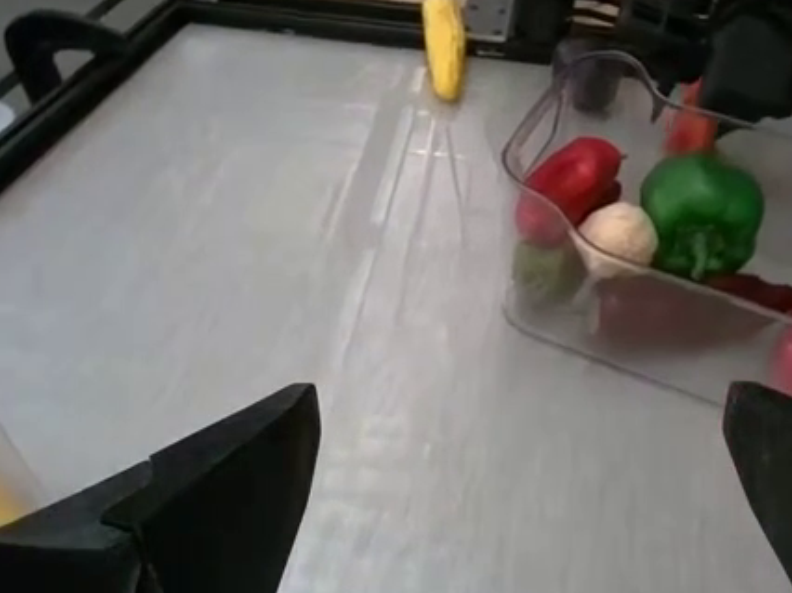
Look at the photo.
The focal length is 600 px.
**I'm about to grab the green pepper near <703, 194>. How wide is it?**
6.2 centimeters.

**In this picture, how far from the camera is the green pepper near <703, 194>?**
33.4 centimeters.

